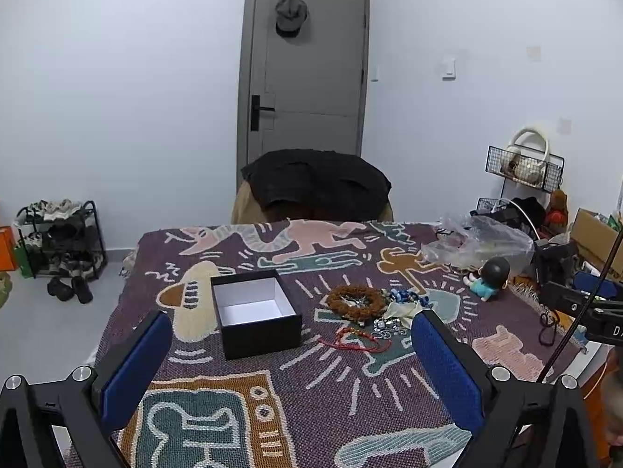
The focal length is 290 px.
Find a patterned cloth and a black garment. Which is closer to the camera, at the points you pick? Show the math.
Patterned cloth: pixel (319, 426), depth ≈ 25.4 cm
Black garment: pixel (332, 186), depth ≈ 91.1 cm
Depths: 25.4 < 91.1
Closer to the camera: patterned cloth
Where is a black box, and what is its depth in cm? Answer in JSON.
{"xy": [247, 325], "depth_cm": 32.7}
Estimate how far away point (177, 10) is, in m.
1.329
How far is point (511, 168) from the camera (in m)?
0.744
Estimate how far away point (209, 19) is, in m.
1.413
